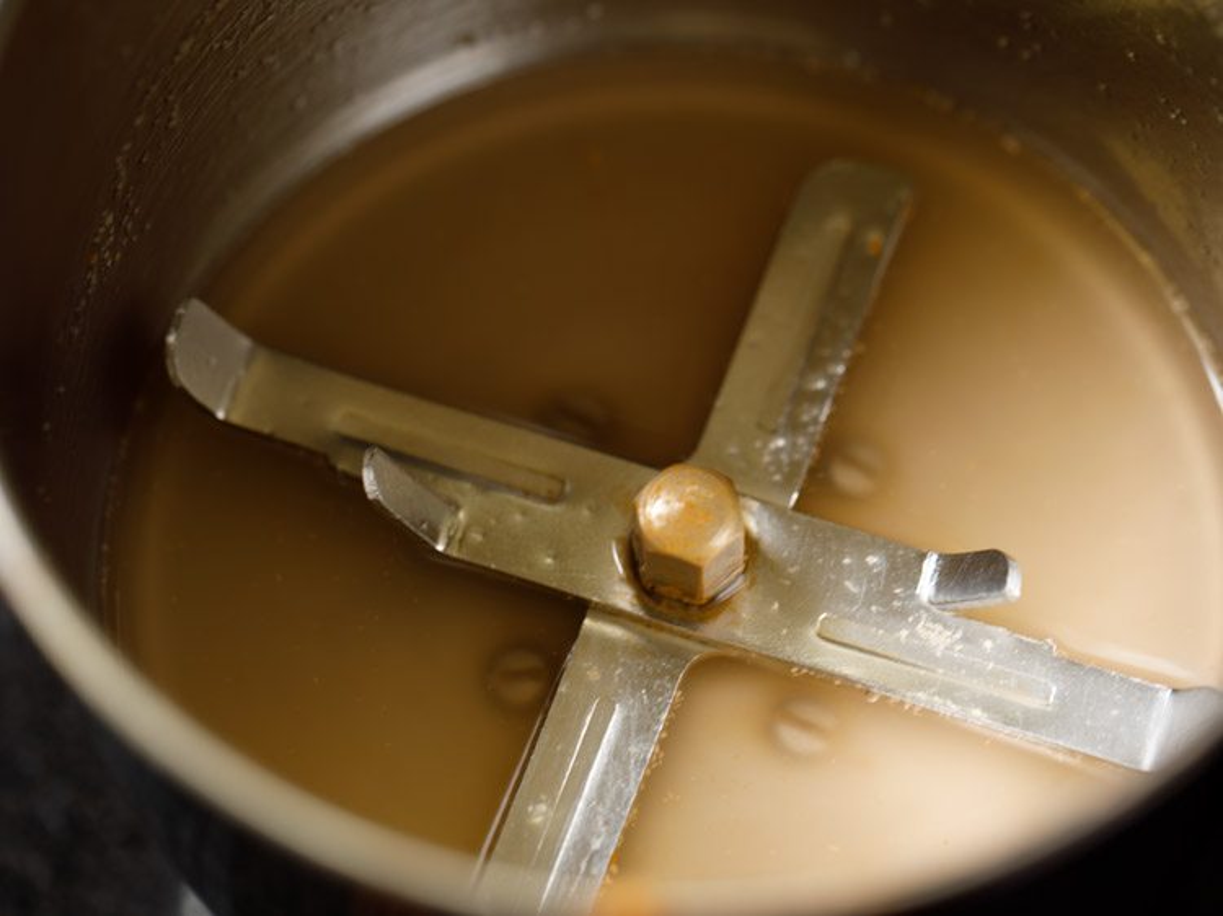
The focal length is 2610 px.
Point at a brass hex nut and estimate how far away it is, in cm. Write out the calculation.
Pixel: (688, 533)
Opposite edges: (685, 465), (690, 603)
Apparent span = √((690 - 685)² + (603 - 465)²) = 138 px
Actual span ≈ 1.2 cm
Distance = focal length × actual span / apparent span = 2610 × 1.2 / 138 = 22.7 cm
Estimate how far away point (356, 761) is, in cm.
24.4
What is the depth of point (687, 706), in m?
0.24
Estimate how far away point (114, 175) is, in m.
0.25
